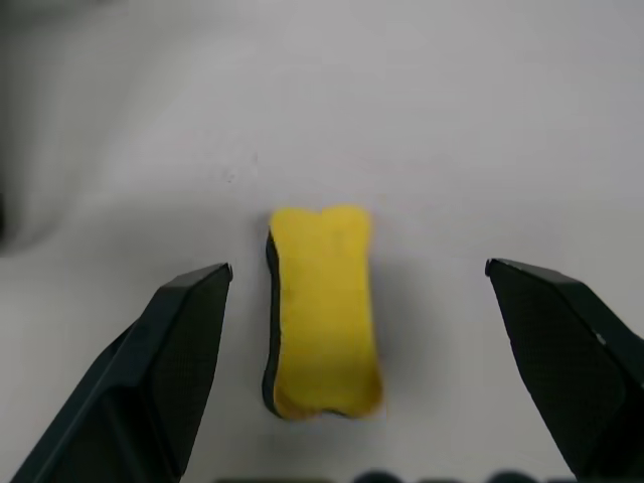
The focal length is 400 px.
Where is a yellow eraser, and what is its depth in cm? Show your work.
Position in the image: (324, 307)
Opposite edges: (315, 211), (323, 411)
Size in the image = sqrt((323 - 315)^2 + (411 - 211)^2) = 200 px
Actual size ≈ 6.6 cm
Distance = focal length * actual size / size in the image = 400 * 6.6 / 200 = 13.2 cm
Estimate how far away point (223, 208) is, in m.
0.152
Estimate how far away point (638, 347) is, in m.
0.064
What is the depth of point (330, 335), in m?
0.122
